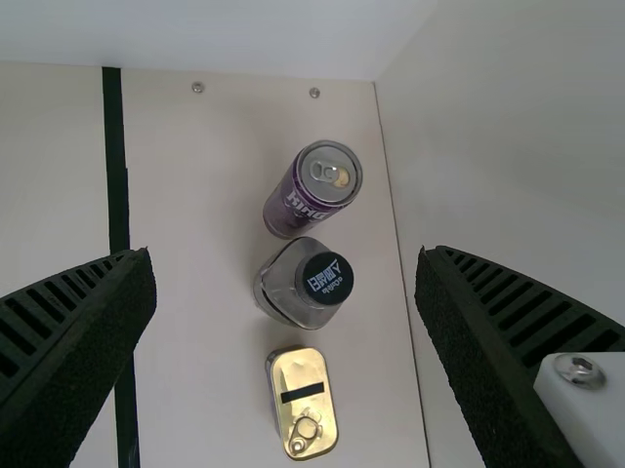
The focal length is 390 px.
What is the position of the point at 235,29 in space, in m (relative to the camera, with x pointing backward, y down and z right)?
(-0.383, -0.205, -0.078)

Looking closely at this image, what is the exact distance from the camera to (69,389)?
72 millimetres

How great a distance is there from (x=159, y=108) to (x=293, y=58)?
161 millimetres

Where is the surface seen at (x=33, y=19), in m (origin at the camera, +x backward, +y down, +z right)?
(-0.339, -0.191, -0.249)

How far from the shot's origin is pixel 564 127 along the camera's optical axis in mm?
265

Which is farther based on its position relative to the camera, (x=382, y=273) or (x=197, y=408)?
(x=382, y=273)

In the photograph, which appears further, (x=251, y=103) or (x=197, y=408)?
(x=251, y=103)

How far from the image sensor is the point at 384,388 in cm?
43.6

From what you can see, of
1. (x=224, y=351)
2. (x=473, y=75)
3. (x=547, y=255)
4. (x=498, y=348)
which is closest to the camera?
(x=498, y=348)

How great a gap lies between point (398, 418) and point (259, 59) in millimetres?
439

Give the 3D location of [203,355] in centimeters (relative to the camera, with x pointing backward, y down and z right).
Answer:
(-38.8, 12.4, -11.1)

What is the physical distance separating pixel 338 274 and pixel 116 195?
0.852 ft

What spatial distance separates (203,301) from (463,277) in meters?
0.343

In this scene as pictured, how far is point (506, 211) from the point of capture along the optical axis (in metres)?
0.319

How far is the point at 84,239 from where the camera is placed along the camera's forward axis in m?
0.375

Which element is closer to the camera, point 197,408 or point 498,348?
point 498,348

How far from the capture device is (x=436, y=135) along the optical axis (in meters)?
0.396

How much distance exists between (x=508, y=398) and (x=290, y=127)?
1.412 ft

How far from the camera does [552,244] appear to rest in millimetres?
281

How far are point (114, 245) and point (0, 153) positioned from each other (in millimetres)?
138

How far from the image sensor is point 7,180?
36.6cm

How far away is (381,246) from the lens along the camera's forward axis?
46.7 centimetres

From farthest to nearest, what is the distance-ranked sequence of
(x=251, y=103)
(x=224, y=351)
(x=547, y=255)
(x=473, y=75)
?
(x=251, y=103), (x=224, y=351), (x=473, y=75), (x=547, y=255)
